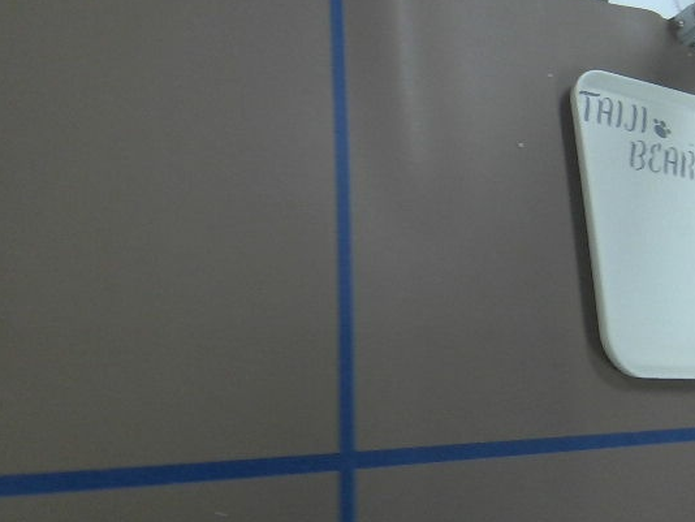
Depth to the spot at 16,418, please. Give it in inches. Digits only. 12.2
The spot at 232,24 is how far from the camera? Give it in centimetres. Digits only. 41.8
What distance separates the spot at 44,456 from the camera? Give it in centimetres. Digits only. 30.9
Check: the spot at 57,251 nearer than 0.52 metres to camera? yes
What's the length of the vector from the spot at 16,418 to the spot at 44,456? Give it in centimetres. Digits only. 2.4
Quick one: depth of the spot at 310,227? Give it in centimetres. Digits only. 39.5
